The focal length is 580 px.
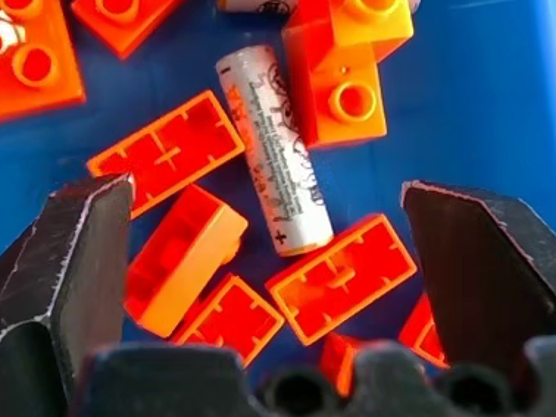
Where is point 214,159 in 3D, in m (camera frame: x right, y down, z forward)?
(-0.016, -0.012, 0.139)

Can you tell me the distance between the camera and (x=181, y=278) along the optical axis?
134mm

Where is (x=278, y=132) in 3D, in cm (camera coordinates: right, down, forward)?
(0.0, -1.8, 14.0)

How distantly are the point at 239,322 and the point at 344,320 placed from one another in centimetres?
3.0

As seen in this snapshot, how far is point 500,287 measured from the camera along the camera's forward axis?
0.079m

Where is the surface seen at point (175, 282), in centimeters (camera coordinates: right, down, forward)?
(-2.4, 1.7, 13.3)

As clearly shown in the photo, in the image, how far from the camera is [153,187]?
13.7 cm

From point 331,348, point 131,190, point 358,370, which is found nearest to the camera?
point 358,370

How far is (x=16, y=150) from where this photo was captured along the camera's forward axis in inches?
5.44

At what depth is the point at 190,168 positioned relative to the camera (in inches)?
5.46

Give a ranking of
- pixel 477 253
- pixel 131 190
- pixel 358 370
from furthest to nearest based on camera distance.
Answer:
pixel 131 190 → pixel 477 253 → pixel 358 370

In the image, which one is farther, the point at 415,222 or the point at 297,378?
the point at 415,222

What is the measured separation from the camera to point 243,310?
0.141 meters

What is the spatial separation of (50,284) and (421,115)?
115mm

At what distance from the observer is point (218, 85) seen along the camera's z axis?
0.150 m

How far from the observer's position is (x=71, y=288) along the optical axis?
0.221 ft

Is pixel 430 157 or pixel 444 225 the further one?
pixel 430 157

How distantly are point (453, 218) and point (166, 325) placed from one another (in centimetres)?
7.2

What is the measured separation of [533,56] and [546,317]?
10.1 centimetres

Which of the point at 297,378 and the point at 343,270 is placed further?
the point at 343,270

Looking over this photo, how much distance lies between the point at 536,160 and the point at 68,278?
0.125m

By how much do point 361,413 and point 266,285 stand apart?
0.090m

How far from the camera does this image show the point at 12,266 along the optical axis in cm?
6.9
